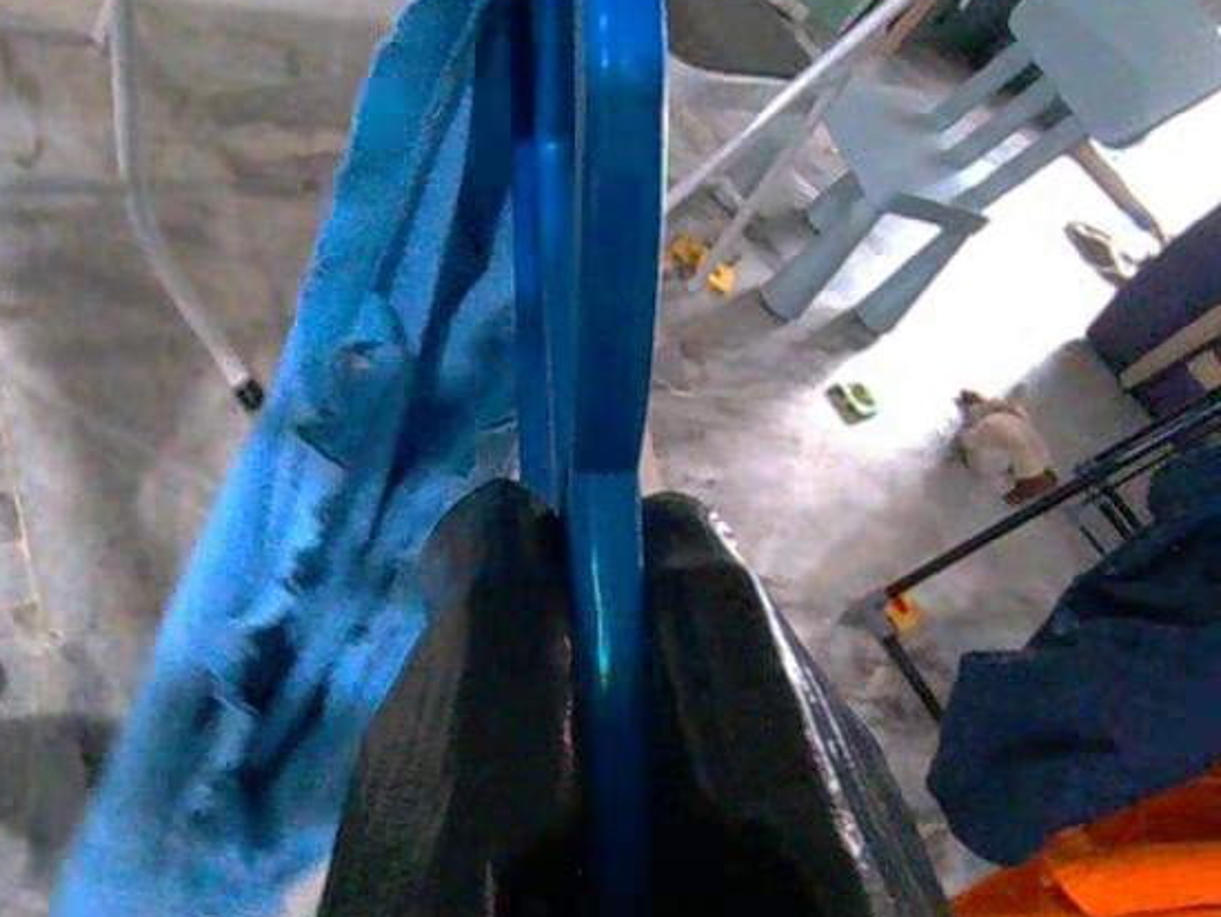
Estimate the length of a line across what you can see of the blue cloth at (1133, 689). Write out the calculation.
True size ≈ 13.8 cm
Edges: (1057, 609), (1207, 767)
Size in the image = √((1207 − 1057)² + (767 − 609)²) = 218 px
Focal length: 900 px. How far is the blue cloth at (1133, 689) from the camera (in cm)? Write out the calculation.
Depth = focal length × true size ÷ size in the image = 900 × 13.8 ÷ 218 = 57.0 cm
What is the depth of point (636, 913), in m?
0.06
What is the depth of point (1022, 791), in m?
0.54
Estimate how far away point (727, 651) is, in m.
0.07
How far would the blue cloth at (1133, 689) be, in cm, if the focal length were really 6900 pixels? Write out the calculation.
Depth = focal length × true size ÷ size in the image = 6900 × 13.8 ÷ 218 = 436.8 cm
